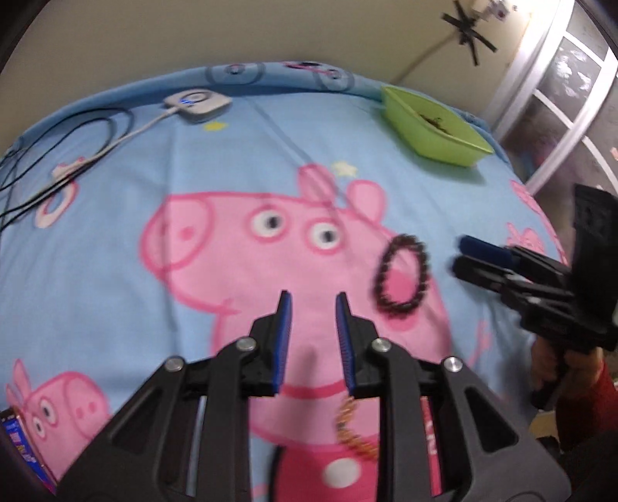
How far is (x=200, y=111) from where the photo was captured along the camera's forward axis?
23.0cm

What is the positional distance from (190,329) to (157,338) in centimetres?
2.4

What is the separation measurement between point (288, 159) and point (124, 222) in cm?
16.2

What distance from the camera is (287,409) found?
0.113 m

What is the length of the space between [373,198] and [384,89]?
0.237 m

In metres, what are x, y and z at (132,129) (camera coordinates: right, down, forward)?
(-0.225, -0.146, 0.210)

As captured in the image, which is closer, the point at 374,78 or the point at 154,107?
the point at 154,107

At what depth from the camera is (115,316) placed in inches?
4.38

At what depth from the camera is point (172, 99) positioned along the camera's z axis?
0.239m

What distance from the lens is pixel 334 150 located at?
9.83 inches

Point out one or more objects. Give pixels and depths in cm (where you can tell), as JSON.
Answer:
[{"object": "green bin", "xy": [436, 143], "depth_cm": 26.5}, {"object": "dark bead bracelet", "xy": [401, 270]}, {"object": "gold chain", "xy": [346, 432]}]

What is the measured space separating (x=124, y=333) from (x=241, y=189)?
0.472ft

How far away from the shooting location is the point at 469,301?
0.180 metres

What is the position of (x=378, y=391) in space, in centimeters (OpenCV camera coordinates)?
(2.1, 4.7, 6.4)

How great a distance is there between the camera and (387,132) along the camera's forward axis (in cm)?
31.5

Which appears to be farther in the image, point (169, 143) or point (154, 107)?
point (154, 107)

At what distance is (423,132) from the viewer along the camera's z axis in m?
0.265

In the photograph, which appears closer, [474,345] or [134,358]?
[134,358]
